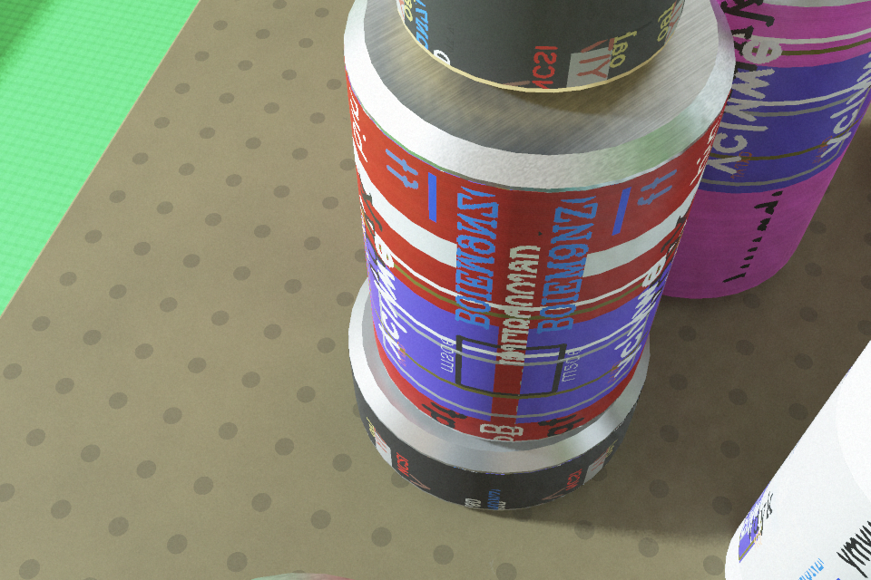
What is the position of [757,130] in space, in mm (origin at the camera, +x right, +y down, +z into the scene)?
(81, -40, 252)

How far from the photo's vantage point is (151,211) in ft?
1.134

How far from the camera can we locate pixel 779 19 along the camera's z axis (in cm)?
22.3

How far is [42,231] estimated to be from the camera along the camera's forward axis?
1203 millimetres

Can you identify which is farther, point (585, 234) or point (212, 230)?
point (212, 230)

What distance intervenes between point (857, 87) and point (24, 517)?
0.254m

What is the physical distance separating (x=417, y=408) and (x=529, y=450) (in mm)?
31

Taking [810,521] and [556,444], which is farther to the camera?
[556,444]

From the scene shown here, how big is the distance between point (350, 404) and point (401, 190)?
13.1cm

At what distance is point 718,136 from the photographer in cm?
25.6

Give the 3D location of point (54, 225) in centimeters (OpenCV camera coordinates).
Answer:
(-46.1, -7.9, 120.8)

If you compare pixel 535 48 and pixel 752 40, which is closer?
pixel 535 48

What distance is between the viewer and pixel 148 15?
1413mm

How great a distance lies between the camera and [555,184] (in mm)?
169

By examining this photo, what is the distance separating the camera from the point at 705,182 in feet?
0.890

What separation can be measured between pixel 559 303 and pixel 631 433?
0.112m

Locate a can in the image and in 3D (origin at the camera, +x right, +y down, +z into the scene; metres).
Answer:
(523, 220), at (0.016, -0.012, 0.177)

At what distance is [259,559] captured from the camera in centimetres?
27.8
